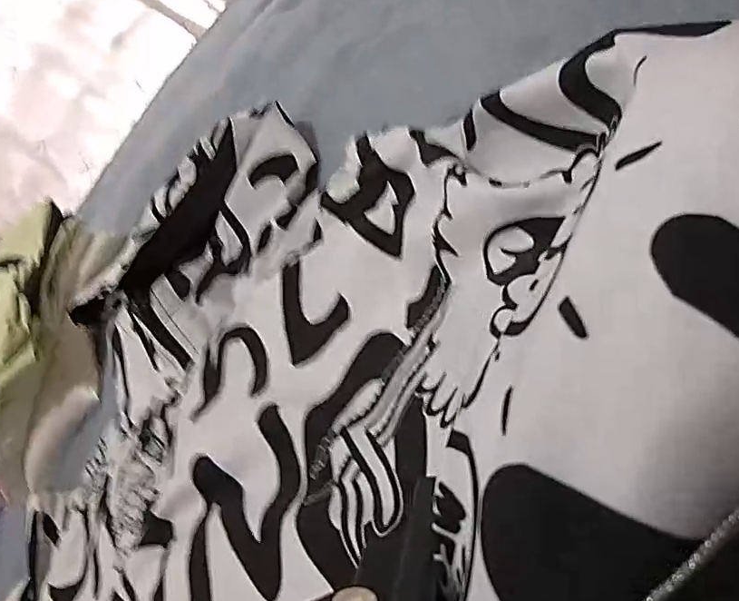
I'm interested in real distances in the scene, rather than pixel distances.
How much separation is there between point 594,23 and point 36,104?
4.801ft

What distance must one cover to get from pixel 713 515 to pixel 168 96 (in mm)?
931

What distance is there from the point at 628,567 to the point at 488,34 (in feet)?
0.925

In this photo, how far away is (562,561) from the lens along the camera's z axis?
0.071 meters

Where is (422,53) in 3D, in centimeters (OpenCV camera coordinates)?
(2.7, -15.2, 32.2)

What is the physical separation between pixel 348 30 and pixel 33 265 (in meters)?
0.483

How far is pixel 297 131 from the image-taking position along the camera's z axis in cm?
38.5

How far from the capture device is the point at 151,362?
38.9 centimetres

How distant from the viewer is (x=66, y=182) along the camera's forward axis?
1.405 m

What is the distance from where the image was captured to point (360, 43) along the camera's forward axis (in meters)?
0.398

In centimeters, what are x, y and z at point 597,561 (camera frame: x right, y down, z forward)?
(3.1, 3.6, 6.7)

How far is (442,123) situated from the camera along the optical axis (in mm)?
264

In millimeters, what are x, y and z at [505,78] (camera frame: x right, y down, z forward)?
(61, -106, 247)

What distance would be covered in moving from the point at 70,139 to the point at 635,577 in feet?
5.254

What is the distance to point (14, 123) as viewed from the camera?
124.1 cm

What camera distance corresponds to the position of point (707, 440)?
0.206 feet

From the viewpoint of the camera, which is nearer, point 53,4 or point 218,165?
point 218,165

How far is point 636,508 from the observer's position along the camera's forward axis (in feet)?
0.217
